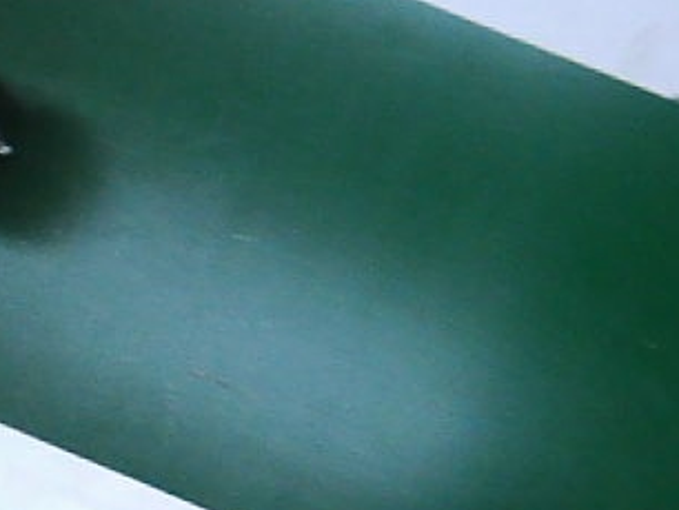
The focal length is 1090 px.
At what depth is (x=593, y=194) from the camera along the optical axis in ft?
0.94

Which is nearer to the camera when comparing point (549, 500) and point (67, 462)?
point (549, 500)

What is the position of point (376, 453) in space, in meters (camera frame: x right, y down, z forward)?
(0.009, 0.050, 0.273)

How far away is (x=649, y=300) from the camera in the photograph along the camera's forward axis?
27.8 centimetres

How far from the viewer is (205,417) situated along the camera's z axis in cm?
27.8

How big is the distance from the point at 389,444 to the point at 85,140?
4.46 inches

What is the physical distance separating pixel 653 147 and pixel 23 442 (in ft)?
0.70

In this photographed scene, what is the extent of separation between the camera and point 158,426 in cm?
27.8

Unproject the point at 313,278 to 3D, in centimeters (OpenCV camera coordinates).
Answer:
(-0.7, 0.6, 28.5)

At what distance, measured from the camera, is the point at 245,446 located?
0.905 ft

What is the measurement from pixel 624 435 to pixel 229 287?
0.355 ft

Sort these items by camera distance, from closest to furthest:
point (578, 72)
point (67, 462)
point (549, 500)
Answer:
point (549, 500), point (578, 72), point (67, 462)

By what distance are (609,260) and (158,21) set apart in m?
0.14

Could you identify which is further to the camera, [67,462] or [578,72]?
[67,462]

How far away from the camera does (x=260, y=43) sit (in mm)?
302

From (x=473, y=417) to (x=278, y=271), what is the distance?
0.06m

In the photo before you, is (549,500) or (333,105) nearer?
(549,500)

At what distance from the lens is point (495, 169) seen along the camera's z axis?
289mm

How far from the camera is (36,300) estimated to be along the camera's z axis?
0.29 meters

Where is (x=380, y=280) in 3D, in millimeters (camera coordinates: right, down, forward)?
(11, 7, 284)

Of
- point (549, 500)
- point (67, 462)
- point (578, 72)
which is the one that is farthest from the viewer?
point (67, 462)

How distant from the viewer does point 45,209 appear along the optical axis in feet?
0.96

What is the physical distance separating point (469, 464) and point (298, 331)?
0.182 feet
